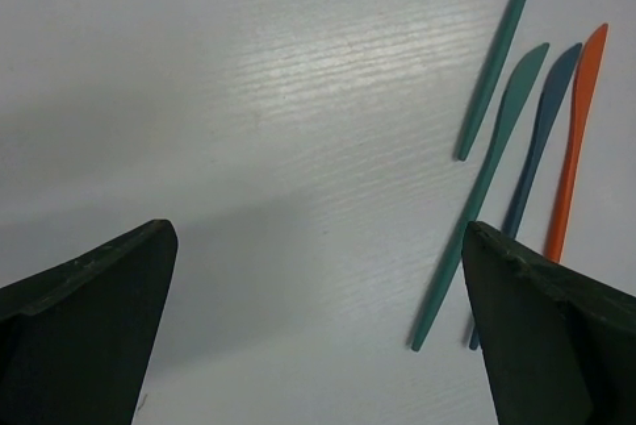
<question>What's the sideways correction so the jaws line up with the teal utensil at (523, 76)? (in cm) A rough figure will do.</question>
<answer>right 11 cm</answer>
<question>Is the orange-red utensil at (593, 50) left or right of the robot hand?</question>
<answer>right</answer>
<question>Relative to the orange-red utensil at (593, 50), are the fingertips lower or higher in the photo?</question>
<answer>lower</answer>
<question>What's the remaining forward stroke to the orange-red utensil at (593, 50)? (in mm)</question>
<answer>163 mm</answer>
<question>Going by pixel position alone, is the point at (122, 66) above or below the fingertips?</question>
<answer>above</answer>
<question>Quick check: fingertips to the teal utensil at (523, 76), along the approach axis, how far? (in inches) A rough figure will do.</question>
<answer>6 in</answer>
